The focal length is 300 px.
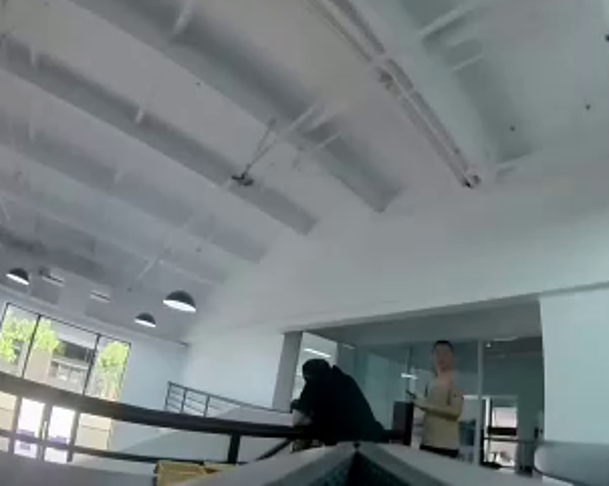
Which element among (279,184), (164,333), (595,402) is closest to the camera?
(595,402)

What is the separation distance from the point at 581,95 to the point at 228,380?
20.738 feet

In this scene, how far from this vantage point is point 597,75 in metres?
1.54

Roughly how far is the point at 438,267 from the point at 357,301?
1.03 m

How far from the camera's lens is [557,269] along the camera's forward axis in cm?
183.4

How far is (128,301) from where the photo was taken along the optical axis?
6.69 meters

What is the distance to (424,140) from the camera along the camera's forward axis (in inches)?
97.12

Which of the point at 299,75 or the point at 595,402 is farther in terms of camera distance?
the point at 299,75

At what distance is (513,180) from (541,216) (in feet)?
1.66

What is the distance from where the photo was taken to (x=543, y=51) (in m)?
1.62

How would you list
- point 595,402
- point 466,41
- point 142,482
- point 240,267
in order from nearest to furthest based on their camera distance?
point 142,482 → point 595,402 → point 466,41 → point 240,267

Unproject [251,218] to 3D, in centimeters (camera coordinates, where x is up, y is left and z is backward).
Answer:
(38.8, 84.3, -485.4)

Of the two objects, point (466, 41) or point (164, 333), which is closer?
point (466, 41)

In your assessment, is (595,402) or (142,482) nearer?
(142,482)

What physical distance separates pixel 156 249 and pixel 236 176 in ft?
12.97

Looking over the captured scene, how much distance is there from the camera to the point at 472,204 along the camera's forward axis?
2691 mm

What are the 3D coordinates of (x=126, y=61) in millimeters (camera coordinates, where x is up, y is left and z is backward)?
(1852, 1805, -2747)

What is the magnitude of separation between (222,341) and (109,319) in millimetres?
2855

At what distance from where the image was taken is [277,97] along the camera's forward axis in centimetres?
285.1

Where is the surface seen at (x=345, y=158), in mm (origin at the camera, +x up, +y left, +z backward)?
(944, -440, -3336)

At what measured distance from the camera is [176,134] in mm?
3619

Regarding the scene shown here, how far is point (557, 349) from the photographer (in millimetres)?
1642

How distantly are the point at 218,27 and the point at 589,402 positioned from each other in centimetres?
395.8
